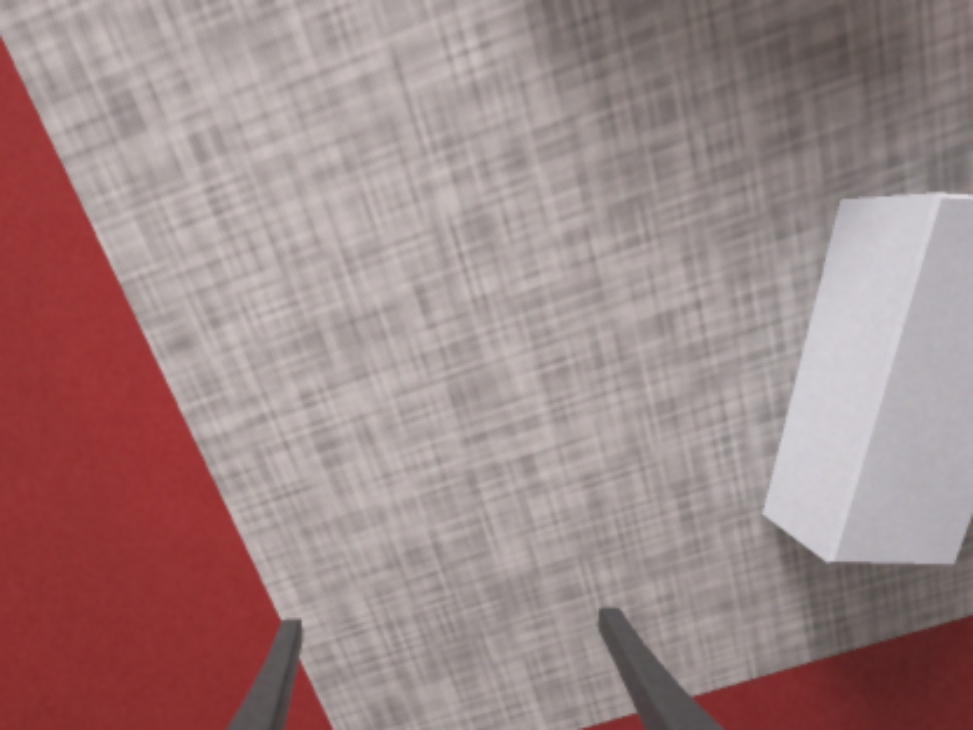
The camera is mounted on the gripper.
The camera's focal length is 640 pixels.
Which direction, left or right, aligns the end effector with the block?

Pretty sure it's right.

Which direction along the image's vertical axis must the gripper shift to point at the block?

Up in the wrist-cam view.

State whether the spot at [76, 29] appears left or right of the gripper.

The answer is left.

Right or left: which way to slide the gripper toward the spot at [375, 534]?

Left, as far as I can tell.

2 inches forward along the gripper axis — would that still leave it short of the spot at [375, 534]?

no

